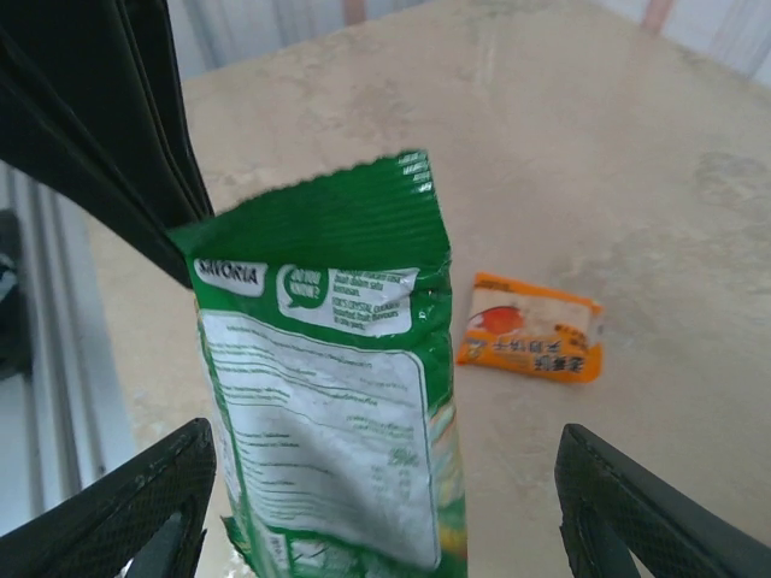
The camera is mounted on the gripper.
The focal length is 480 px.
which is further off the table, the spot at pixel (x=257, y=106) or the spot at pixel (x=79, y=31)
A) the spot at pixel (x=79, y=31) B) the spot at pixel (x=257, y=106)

A

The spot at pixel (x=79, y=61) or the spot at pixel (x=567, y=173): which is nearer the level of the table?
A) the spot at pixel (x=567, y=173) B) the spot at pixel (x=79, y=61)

A

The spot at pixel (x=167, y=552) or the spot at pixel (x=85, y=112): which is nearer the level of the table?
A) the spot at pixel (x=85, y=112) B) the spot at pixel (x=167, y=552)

B

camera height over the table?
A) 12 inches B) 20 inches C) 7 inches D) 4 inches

A

